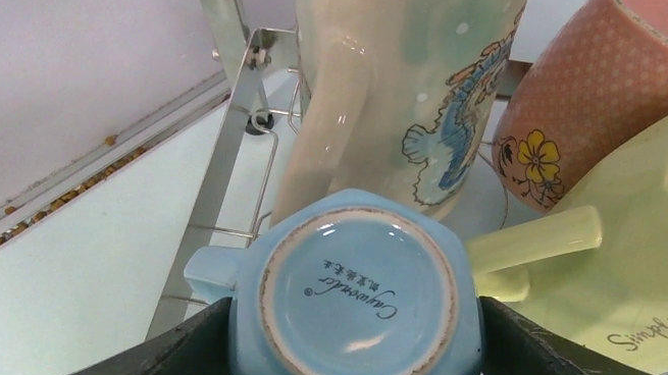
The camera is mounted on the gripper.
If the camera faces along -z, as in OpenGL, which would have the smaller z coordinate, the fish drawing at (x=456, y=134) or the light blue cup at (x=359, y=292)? The fish drawing.
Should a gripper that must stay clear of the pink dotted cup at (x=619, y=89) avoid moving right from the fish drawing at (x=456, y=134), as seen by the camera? Yes.
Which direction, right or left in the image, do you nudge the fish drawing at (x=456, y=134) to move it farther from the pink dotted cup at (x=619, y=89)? Left.
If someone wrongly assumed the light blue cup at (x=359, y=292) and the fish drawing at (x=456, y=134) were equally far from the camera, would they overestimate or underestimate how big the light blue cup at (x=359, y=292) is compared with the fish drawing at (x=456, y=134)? Overestimate.
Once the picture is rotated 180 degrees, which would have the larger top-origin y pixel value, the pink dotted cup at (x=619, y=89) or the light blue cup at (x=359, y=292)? The pink dotted cup.
